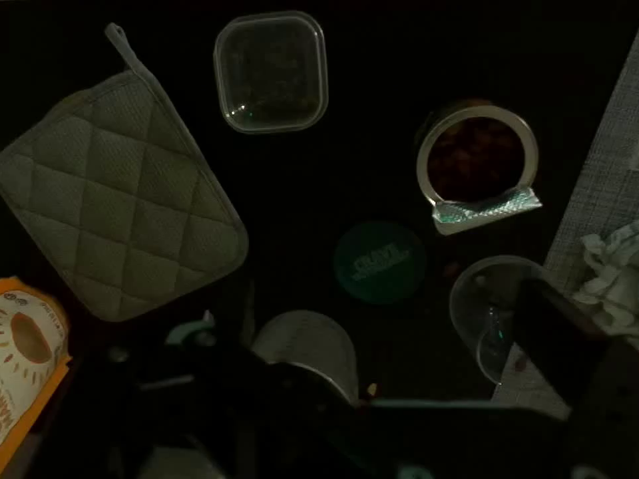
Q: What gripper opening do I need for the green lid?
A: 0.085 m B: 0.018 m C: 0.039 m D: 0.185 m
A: A
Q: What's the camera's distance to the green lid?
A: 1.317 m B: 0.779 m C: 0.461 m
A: C
